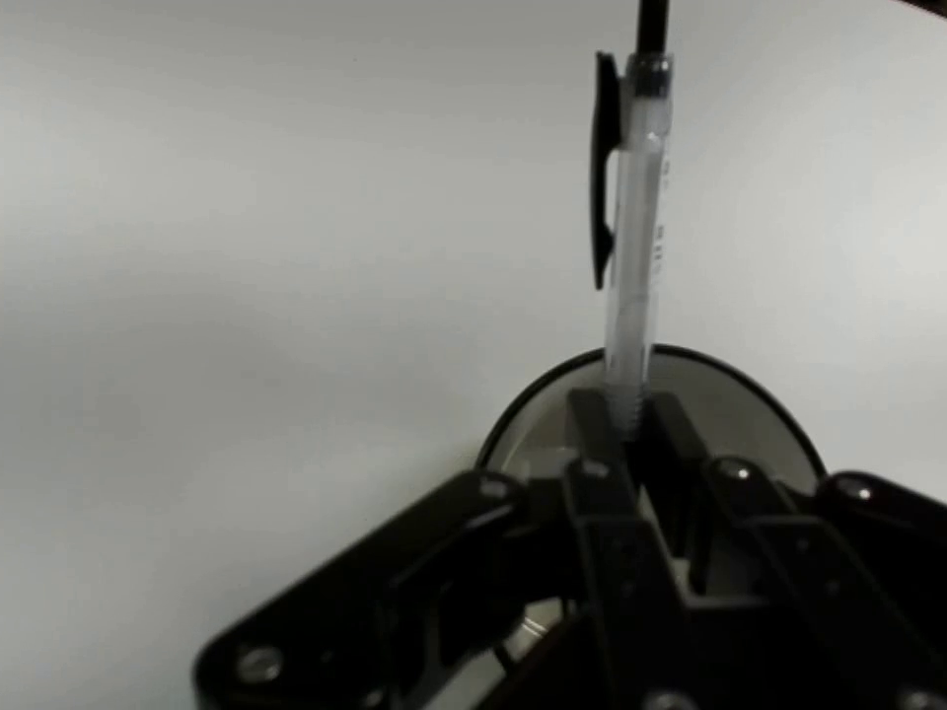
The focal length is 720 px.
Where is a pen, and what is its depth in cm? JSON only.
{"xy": [635, 97], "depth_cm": 13.9}
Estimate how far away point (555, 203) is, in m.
0.28
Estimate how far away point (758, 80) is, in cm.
31.0
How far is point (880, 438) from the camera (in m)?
0.28
